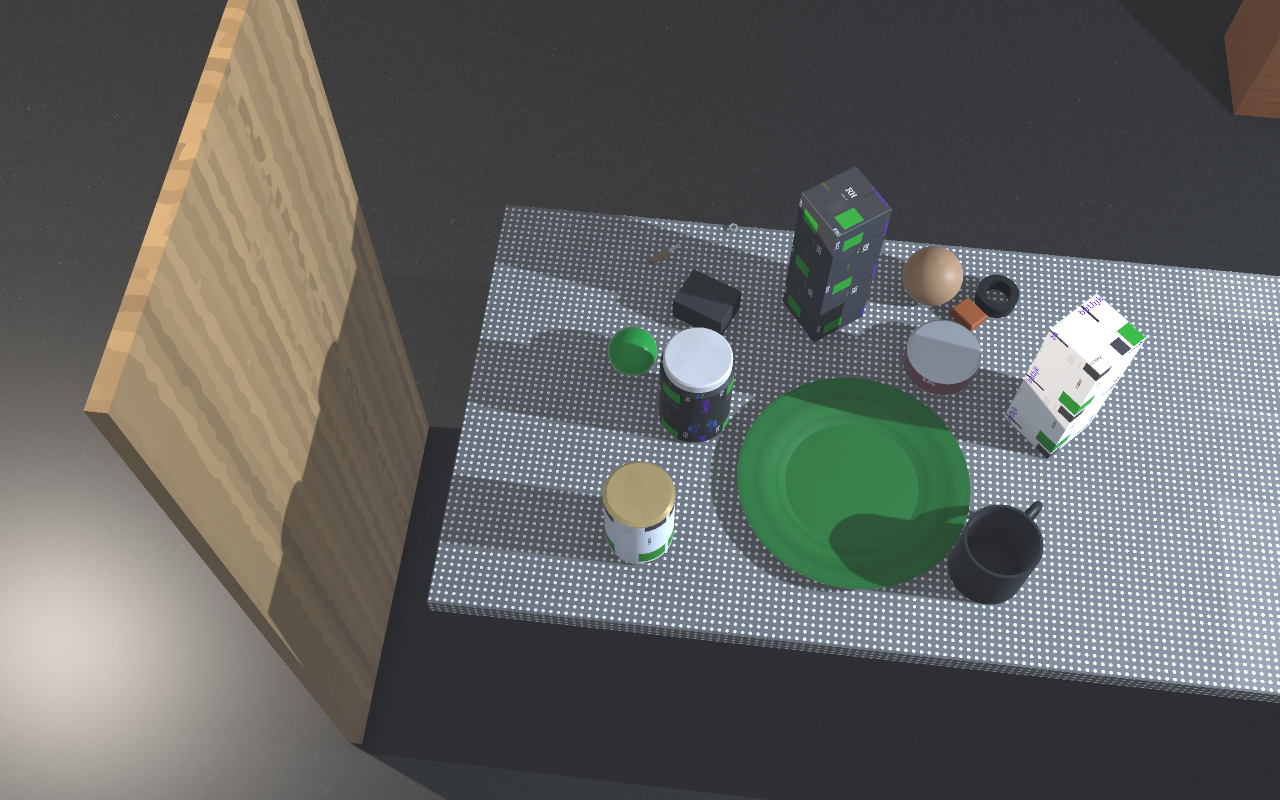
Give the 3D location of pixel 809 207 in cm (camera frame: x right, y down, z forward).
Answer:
(17.8, -20.2, 139.1)

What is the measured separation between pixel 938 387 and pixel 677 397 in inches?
12.38

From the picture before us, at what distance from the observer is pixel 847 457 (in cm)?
147.8

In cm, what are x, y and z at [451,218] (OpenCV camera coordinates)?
(-35.1, -33.8, 246.4)

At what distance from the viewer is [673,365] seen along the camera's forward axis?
4.555 feet

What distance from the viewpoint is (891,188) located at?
8.191ft

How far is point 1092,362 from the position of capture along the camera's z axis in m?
1.31

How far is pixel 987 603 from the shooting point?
1.40m

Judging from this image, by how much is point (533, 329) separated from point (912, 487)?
47.4cm

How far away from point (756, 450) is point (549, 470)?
23.2 centimetres

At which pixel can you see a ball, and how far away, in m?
(632, 351), 1.486 m

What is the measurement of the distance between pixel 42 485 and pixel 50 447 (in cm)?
7.1

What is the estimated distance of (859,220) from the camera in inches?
54.07

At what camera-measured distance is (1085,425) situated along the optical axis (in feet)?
4.87

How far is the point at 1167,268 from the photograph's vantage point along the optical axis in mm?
1602

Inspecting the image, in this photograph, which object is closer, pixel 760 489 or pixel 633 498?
pixel 633 498

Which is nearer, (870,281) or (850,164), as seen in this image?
(870,281)

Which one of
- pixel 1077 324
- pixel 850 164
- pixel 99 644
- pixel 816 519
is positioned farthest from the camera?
pixel 850 164
